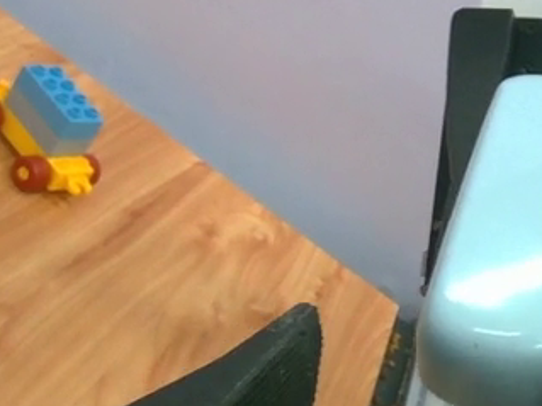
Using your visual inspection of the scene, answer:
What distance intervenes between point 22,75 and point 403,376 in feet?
1.377

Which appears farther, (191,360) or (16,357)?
(191,360)

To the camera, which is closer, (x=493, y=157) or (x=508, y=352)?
(x=508, y=352)

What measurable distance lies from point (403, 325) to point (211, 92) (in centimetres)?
32.4

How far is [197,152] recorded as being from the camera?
85.7 centimetres

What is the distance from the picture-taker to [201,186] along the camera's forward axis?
0.766 metres

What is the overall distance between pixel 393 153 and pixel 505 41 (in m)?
0.554

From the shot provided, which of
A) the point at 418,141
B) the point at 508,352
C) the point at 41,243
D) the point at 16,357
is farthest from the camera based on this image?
the point at 418,141

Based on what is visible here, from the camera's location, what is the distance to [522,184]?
0.490 ft

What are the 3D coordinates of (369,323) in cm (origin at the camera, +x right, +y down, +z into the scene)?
(10.1, 12.2, 74.4)

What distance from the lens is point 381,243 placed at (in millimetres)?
827

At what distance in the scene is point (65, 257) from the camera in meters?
0.588

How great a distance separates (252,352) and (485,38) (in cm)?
16.2

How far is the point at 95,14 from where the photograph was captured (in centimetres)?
83.9

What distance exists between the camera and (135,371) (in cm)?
53.8

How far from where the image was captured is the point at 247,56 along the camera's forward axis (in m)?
0.803

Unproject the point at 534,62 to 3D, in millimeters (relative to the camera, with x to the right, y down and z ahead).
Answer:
(90, -49, 242)

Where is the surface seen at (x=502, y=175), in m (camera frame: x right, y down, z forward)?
(0.050, -0.006, 0.153)

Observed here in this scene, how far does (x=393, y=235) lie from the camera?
0.820m

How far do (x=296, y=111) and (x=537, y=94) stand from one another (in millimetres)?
633

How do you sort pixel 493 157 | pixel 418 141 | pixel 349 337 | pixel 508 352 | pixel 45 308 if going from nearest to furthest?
pixel 508 352 < pixel 493 157 < pixel 45 308 < pixel 349 337 < pixel 418 141

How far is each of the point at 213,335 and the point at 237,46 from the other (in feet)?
1.091

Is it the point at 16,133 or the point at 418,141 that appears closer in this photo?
the point at 16,133
